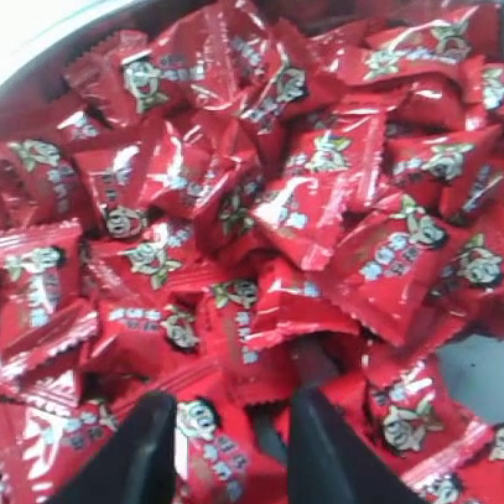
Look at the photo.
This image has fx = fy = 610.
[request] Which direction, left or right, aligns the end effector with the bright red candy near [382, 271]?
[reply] right
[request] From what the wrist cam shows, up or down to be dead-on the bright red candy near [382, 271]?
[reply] up
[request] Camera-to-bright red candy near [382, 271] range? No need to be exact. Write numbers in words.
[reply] six inches
